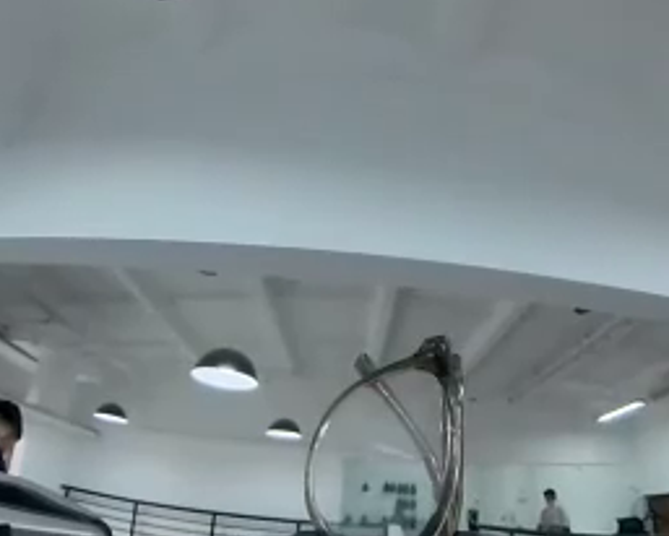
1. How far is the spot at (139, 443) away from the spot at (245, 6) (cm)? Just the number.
626.6
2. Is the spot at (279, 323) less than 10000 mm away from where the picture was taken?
Yes.
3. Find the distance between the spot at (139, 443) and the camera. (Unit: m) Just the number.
5.853
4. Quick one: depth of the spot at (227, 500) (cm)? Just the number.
542.9
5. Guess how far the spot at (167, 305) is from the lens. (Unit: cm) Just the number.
489.7
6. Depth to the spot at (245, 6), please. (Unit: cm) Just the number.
214.6
